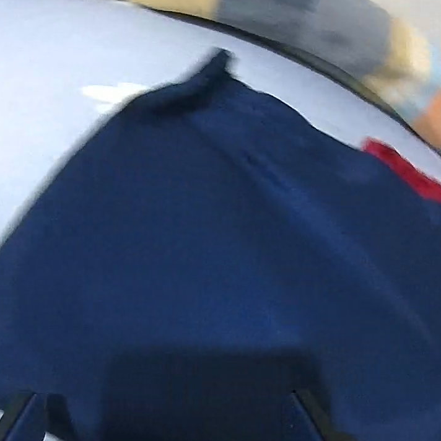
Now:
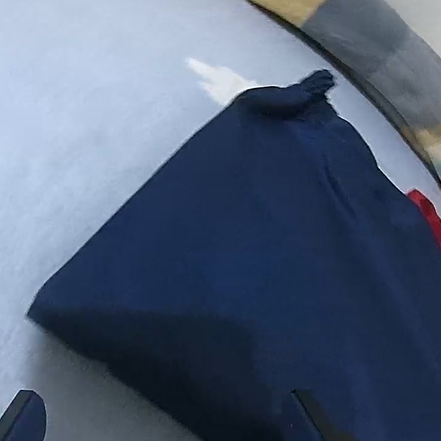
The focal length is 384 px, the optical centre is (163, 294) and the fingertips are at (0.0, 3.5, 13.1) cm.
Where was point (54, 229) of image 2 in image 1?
out of view
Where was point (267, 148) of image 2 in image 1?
[164, 146]
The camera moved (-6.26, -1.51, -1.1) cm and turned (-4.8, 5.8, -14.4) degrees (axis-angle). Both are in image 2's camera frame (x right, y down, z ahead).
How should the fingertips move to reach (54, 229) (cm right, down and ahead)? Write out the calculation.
Same point in image 1: out of view, so can't triangulate
Estimated depth ≈ 16.6 cm
Right of the camera ≈ -4.9 cm
Down from the camera ≈ -2.9 cm
From the fingertips = (right, down, depth) - fingertips = (-4.9, -2.9, 16.6) - (0.0, 3.5, 13.1) = (-4.9, -6.4, 3.5) cm
Between the fingers? no
